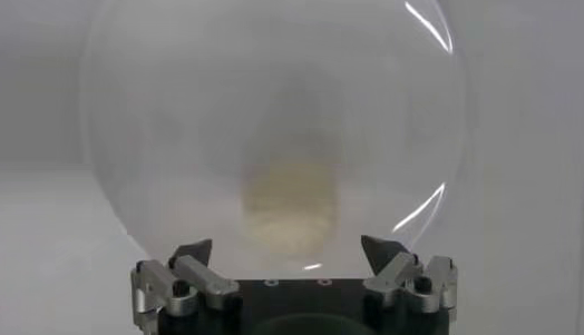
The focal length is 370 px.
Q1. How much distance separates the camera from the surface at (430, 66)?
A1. 32.4cm

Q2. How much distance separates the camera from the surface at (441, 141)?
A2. 33.4cm

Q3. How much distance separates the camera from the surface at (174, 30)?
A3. 27.0cm

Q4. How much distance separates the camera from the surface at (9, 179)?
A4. 25.6cm

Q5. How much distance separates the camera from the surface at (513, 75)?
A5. 37.5cm

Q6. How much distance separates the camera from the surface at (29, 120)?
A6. 25.7cm

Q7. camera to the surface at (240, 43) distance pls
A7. 29.0cm

